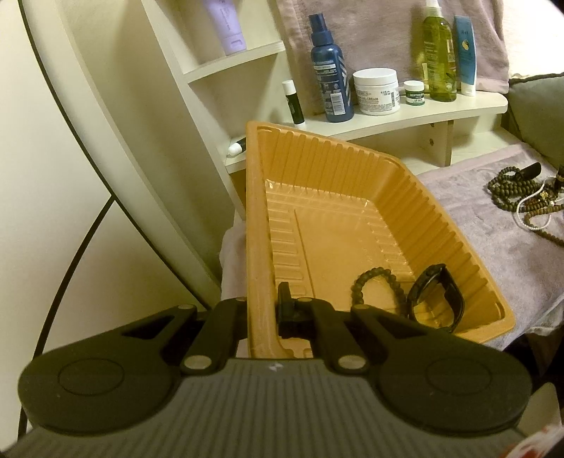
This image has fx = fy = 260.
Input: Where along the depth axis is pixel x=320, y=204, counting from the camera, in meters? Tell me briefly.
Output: From the viewpoint of this photo, pixel x=320, y=204 is 0.292 meters away.
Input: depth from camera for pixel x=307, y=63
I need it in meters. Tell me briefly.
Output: Pixel x=307, y=63 has a depth from the camera of 0.305 meters.
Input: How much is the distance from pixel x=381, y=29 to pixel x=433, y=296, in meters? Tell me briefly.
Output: Going straight from pixel x=381, y=29 to pixel x=433, y=296 covers 0.346 meters.
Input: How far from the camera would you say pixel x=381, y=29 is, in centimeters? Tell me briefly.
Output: The camera sees pixel x=381, y=29 at a depth of 26.9 centimeters.
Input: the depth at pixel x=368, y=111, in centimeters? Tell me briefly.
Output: Pixel x=368, y=111 sits 31.5 centimeters from the camera.
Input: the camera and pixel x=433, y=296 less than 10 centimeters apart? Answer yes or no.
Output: No.
